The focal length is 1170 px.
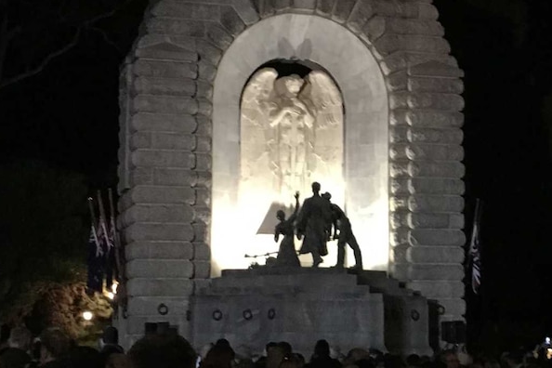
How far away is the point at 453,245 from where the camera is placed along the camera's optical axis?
2625 cm

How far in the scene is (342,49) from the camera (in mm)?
26828

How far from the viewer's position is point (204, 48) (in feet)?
82.3

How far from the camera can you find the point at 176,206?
24.6 meters

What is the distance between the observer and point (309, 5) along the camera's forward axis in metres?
25.8

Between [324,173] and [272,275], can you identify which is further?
[324,173]

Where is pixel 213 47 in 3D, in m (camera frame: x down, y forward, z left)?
(-2.93, 25.15, 1.35)

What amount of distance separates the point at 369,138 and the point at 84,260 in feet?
41.2

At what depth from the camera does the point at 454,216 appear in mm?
26331

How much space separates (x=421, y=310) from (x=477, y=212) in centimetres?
461

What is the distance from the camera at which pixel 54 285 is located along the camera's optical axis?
35969mm

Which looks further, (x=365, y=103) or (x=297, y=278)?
(x=365, y=103)

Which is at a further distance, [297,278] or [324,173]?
[324,173]

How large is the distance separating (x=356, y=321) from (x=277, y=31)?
7559 millimetres

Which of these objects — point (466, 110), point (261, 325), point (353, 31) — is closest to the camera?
point (261, 325)

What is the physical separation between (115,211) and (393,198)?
43.4 ft

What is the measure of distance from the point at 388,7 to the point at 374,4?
1.11 feet

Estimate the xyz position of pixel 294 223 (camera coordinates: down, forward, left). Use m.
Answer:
(0.80, 23.78, -0.37)

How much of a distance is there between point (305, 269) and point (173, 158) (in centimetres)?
397

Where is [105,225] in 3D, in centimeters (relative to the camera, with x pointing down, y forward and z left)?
(92, 2614, 380)

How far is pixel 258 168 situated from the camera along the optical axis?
2674 centimetres

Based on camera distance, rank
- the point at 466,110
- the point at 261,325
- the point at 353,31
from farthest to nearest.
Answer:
the point at 466,110 > the point at 353,31 > the point at 261,325

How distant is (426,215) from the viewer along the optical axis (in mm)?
26090
